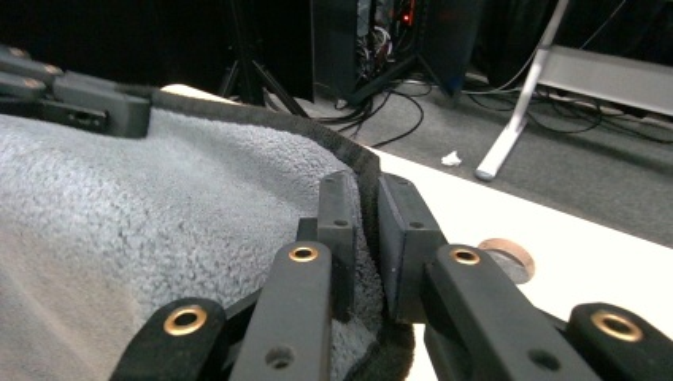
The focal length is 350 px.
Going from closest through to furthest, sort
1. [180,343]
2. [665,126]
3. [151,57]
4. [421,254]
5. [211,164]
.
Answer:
[180,343]
[421,254]
[211,164]
[151,57]
[665,126]

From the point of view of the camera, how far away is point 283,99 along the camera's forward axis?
1.436 meters

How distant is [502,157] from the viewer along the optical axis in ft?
4.351

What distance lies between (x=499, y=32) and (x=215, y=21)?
130.7cm

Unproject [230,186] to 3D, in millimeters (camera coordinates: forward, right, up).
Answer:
(128, -39, 1)

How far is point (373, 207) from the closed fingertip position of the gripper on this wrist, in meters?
0.011

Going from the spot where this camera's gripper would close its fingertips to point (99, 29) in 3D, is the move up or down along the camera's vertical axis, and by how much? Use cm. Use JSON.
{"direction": "up", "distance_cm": 49.7}

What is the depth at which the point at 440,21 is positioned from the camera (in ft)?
4.987

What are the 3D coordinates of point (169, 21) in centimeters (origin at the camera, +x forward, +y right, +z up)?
(119.6, -58.2, 58.9)

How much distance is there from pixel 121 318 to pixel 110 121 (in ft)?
0.380

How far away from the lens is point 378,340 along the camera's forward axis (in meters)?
0.085

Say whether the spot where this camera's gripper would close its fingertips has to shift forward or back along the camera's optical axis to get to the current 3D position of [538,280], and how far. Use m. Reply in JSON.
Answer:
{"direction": "forward", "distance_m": 0.170}

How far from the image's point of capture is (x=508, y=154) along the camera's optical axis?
1394 mm

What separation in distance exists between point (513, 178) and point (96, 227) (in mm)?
1398

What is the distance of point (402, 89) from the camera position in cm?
182.8

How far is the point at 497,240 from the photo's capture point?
1.031 feet

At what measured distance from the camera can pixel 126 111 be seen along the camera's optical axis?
17.1cm

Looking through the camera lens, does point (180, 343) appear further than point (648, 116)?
No

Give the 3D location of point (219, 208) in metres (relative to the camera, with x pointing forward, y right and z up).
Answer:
(0.111, -0.037, -0.006)

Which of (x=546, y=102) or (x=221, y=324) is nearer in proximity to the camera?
(x=221, y=324)

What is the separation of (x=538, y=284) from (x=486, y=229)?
65 millimetres

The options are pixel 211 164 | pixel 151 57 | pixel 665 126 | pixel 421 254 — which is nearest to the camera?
pixel 421 254

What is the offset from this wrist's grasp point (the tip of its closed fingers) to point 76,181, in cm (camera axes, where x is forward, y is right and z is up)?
(0.5, -9.8, 0.9)

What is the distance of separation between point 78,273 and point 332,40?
1.527 meters

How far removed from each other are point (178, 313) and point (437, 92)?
189.2cm

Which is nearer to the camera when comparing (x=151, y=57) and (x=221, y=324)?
(x=221, y=324)

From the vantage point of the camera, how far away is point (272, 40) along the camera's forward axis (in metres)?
1.499
